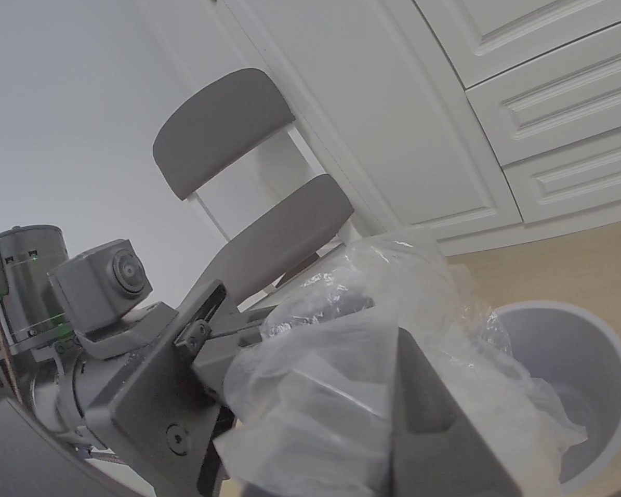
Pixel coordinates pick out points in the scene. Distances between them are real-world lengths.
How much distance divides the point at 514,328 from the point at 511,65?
43.7cm

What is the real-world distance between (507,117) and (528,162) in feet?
0.378

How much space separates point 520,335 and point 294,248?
326 mm

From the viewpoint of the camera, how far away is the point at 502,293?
544mm

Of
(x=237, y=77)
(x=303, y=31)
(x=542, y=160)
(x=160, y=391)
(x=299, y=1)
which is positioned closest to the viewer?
(x=160, y=391)

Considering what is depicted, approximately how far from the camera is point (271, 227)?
544 mm

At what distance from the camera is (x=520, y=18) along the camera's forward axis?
0.246 meters

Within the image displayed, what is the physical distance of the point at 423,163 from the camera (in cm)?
57.5

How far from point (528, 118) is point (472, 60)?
15.5cm

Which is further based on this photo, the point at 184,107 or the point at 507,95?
the point at 184,107

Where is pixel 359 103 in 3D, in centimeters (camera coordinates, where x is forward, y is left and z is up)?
(55.3, -10.4, 33.1)

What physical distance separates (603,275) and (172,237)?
1269 mm

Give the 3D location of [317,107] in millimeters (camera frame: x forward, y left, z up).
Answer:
(626, -8, 353)

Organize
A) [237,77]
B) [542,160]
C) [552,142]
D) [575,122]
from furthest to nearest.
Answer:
1. [237,77]
2. [542,160]
3. [552,142]
4. [575,122]

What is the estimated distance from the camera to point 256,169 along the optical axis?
3.146 feet

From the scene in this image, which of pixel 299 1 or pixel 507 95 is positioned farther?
pixel 299 1

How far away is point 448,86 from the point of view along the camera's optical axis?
40.9 cm

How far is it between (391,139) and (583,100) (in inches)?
16.58

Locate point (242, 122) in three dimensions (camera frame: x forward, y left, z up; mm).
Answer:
(644, 185, 309)

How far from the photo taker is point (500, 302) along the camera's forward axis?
53.4cm

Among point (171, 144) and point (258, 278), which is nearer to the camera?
point (258, 278)

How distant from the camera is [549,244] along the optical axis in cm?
51.3

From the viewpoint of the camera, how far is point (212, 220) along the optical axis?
2.493 ft
